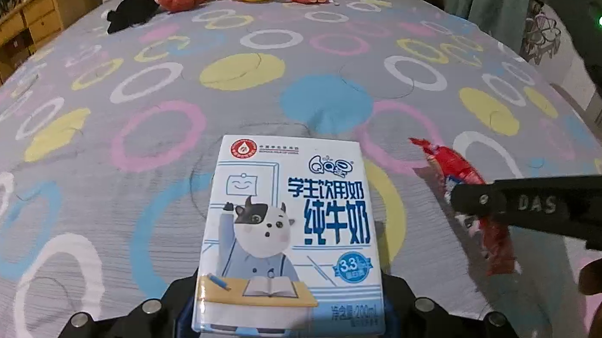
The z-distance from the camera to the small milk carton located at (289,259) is 8.7 cm.
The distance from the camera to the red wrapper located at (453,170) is 15.4 cm.
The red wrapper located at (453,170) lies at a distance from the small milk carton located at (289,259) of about 13.6 cm.
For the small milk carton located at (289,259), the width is 6.2 cm.
